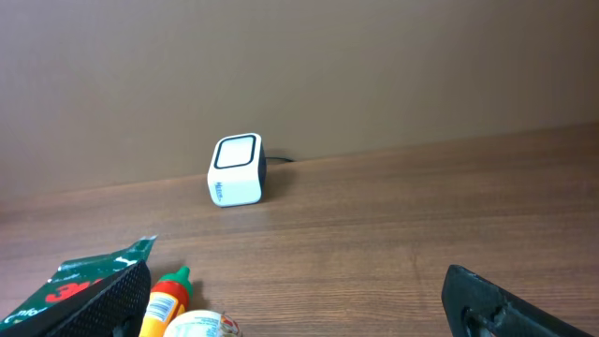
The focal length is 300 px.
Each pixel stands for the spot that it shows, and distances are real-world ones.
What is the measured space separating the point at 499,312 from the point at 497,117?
2.031 ft

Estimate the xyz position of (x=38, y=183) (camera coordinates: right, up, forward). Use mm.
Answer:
(-631, -38, 736)

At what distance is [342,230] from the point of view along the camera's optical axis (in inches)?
16.23

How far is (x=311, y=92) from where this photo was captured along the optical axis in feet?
1.91

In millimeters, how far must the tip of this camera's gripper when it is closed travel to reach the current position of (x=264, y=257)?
310

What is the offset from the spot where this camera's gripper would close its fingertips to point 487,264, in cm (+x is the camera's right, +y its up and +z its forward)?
(20.1, -6.7, 22.2)

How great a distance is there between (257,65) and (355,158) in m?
0.26

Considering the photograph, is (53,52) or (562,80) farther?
(53,52)

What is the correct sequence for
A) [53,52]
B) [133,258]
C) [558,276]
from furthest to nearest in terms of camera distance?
[53,52] → [133,258] → [558,276]

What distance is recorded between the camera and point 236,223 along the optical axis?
0.48m

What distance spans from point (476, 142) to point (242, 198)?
44.7 centimetres

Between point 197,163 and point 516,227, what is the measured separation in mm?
583

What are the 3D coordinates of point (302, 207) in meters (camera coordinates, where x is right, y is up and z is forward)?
(0.010, -0.063, 0.484)

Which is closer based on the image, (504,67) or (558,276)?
(558,276)

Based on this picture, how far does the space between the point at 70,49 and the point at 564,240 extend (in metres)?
0.83

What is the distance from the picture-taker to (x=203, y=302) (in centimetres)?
34.1

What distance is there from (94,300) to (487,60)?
0.64m

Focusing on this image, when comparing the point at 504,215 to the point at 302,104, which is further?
the point at 302,104

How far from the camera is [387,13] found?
1.674 ft

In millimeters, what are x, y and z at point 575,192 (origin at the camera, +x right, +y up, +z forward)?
(364, -33, 393)

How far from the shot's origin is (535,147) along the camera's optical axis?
515 mm

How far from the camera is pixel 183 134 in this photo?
0.65 metres

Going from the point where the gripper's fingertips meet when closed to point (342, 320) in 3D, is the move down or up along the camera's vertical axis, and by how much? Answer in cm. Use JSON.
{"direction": "down", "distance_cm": 11.2}

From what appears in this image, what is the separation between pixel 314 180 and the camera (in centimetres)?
56.0

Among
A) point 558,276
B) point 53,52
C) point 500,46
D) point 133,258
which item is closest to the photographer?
point 558,276

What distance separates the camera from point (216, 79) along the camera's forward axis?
58.7cm

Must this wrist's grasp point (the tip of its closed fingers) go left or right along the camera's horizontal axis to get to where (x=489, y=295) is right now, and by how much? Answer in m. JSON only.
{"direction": "right", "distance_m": 0.047}
